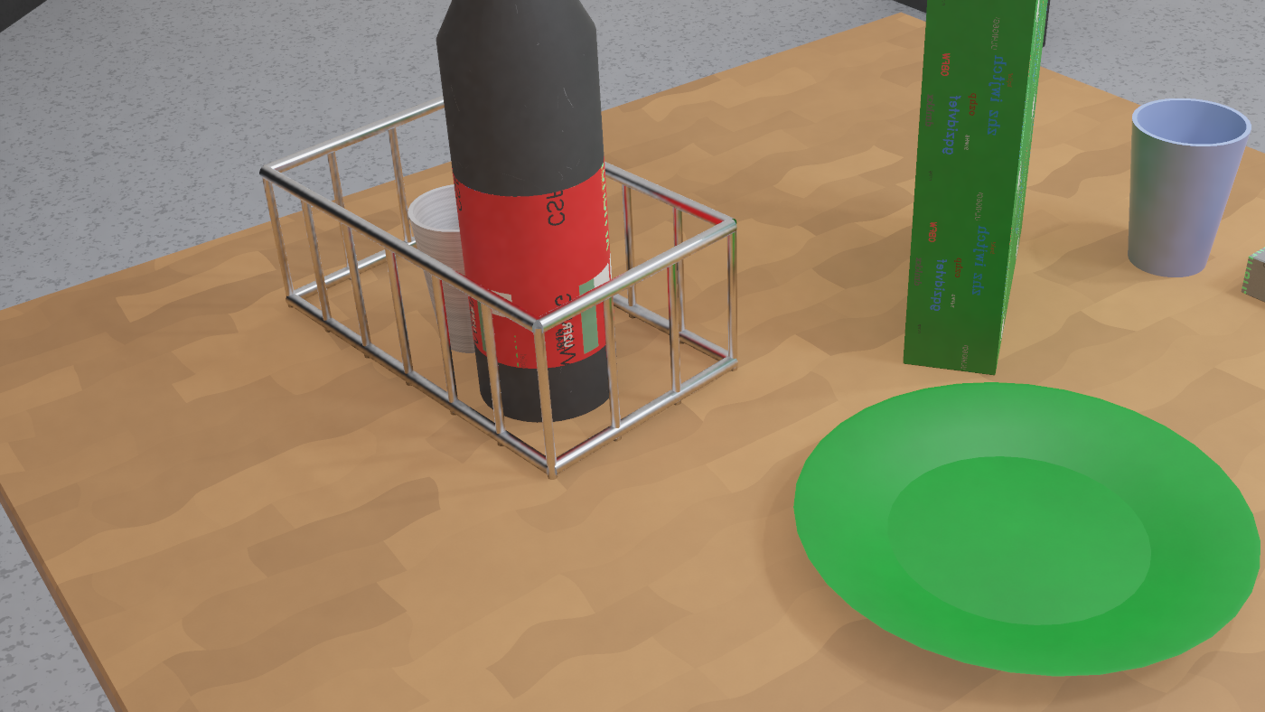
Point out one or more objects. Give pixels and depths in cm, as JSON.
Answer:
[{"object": "plate", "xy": [1026, 529], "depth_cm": 79.7}]

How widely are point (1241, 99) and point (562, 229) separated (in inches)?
99.58

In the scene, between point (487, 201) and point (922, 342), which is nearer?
point (487, 201)

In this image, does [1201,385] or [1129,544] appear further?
[1201,385]

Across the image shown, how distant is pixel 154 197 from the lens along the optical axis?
283.9 cm

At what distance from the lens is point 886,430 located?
857 mm

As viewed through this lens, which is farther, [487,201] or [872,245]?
[872,245]

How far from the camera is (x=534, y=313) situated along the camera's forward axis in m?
0.86

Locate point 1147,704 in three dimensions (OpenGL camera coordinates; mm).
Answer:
(242, -164, -696)

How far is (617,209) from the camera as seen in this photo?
3.709 ft

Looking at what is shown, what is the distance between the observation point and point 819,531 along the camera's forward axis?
0.78m

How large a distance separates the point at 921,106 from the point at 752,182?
325mm

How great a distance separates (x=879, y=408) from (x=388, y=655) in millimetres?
317

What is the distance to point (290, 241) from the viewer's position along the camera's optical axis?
1.11m

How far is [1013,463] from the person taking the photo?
0.84 meters

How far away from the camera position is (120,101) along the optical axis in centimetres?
323.2

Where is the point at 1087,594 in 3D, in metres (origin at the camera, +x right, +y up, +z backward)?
(0.232, -0.121, -0.753)

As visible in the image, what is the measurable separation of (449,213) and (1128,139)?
56.8 centimetres
